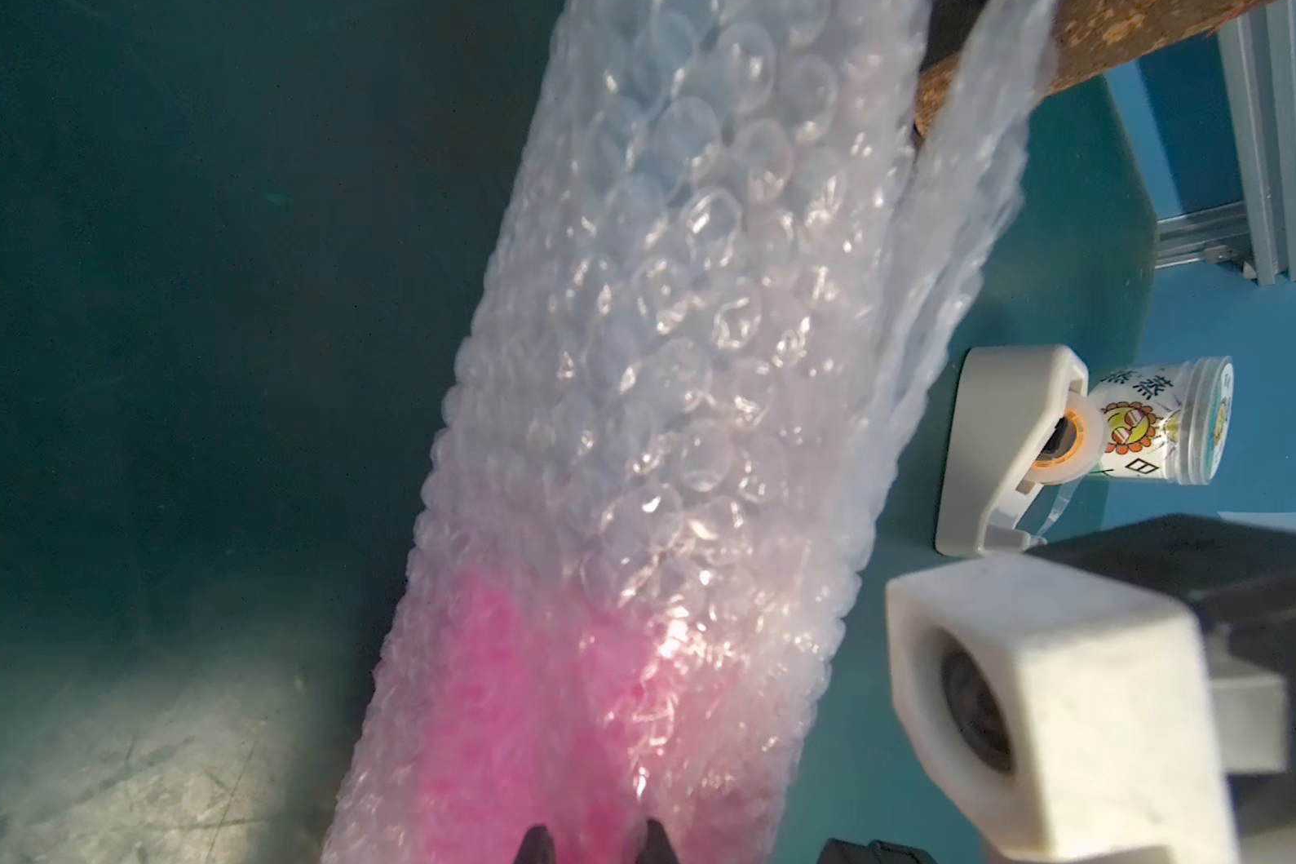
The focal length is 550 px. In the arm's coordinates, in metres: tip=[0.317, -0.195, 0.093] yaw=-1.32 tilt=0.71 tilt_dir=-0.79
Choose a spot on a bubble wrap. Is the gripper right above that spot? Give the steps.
Bubble wrap: pixel (734, 270)
Where the gripper would land: (602, 801)
Gap right in the image ≈ 0.008 m
Gap up in the image ≈ 0.080 m
Image right, in the arm's axes = (cos(yaw), sin(yaw)) = (cos(-1.32), sin(-1.32)) = (0.248, -0.969)
Image up, in the arm's axes = (-sin(yaw), cos(yaw)) = (0.969, 0.248)
Move = gap right * image right + gap up * image up = 0.008 * (0.248, -0.969) + 0.080 * (0.969, 0.248) = (0.080, 0.012) m
Target = tip + move = (0.317, -0.195) + (0.080, 0.012) = (0.397, -0.183) m
Length of the move = sqrt(0.080^2 + 0.012^2) = 0.081 m
Lined up (within 0.02 m)? 0.081 >= 0.02, so no
